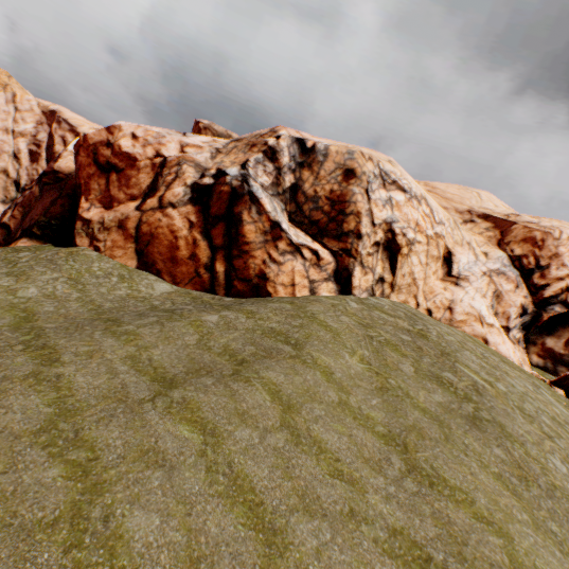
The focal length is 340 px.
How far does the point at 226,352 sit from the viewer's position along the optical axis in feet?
47.6

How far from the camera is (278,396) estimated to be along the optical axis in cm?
1203

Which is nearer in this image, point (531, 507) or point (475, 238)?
point (531, 507)

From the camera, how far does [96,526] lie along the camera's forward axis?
21.0 feet

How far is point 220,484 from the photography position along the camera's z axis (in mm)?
8112

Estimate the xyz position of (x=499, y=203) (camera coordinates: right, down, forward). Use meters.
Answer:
(28.90, -10.71, 48.07)

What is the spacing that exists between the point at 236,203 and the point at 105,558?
21.0 metres

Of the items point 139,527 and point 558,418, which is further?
point 558,418

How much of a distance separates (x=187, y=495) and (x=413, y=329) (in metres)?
17.6

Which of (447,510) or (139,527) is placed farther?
(447,510)

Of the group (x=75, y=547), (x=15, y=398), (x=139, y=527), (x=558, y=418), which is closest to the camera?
(x=75, y=547)

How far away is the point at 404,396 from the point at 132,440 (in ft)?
36.3

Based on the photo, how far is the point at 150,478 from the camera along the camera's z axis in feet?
25.5

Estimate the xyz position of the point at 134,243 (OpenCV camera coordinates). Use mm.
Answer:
(-11298, -3041, 25031)

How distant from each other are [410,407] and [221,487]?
908 cm

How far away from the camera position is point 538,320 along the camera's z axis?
1397 inches

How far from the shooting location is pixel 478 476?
1152cm

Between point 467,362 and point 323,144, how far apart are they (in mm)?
18438

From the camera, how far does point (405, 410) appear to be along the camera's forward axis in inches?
541

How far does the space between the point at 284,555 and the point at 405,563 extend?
10.1ft

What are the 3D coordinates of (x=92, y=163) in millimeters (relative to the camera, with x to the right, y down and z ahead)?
(-16210, -10110, 28419)

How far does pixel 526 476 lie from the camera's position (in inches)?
500

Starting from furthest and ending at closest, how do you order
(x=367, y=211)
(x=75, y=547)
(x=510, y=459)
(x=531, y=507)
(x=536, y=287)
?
(x=536, y=287)
(x=367, y=211)
(x=510, y=459)
(x=531, y=507)
(x=75, y=547)
